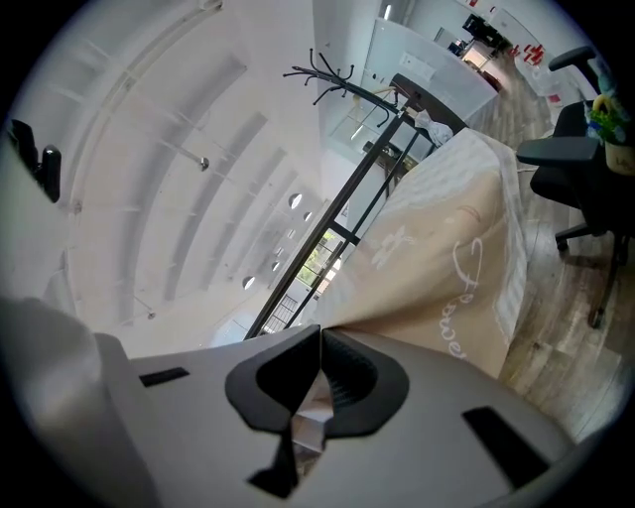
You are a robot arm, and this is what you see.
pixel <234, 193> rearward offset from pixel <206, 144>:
1.66 meters
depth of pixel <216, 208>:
3.50 meters
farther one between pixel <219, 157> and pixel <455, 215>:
pixel <219, 157>
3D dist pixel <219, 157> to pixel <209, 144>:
0.43 meters
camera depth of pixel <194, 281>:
3.91 meters
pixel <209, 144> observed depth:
2.22 meters
